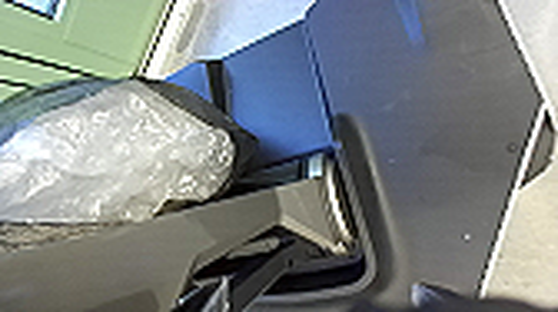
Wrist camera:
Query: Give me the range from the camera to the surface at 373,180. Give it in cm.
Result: About 36.6 cm.
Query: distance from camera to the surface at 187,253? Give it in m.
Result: About 0.162 m.
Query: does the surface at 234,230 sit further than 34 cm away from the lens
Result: No.
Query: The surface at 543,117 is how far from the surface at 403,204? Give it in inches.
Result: About 6.5 in.
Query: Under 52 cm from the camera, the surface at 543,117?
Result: Yes.
